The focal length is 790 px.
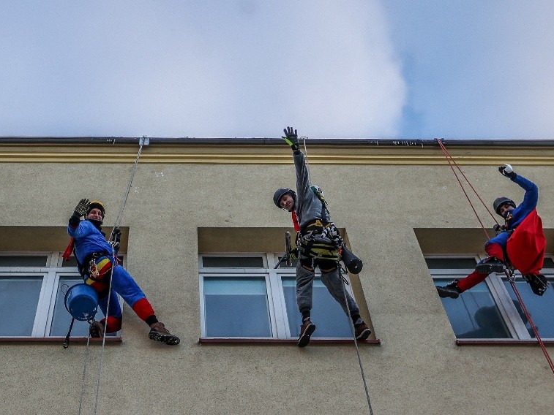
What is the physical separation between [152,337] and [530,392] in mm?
3287

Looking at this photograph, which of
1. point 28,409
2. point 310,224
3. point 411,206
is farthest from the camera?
point 411,206

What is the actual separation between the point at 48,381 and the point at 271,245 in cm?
310

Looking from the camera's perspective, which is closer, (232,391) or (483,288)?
(232,391)

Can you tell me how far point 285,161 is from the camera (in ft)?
32.1

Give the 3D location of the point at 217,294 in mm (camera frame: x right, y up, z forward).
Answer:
(-613, -904, 8193)

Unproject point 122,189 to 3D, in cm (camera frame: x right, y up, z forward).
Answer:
(-177, 21, 909)

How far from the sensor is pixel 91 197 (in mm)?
8952

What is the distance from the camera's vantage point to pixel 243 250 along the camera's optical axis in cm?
883

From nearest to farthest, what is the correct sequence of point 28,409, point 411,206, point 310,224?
point 28,409, point 310,224, point 411,206

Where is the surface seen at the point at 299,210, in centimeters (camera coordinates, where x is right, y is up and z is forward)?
(22, -3, 779)

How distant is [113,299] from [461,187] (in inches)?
177

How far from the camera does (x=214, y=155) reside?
9.77m

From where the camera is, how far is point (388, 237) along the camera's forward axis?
863 cm

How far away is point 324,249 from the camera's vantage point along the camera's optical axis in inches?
294

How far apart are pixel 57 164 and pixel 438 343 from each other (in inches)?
195

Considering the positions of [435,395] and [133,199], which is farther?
[133,199]

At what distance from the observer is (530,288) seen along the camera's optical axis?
862cm

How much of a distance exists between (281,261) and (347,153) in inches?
103

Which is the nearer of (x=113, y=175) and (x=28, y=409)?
(x=28, y=409)

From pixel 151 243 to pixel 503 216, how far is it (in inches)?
151

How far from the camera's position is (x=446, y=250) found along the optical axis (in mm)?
9071

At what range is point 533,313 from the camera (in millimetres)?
8300
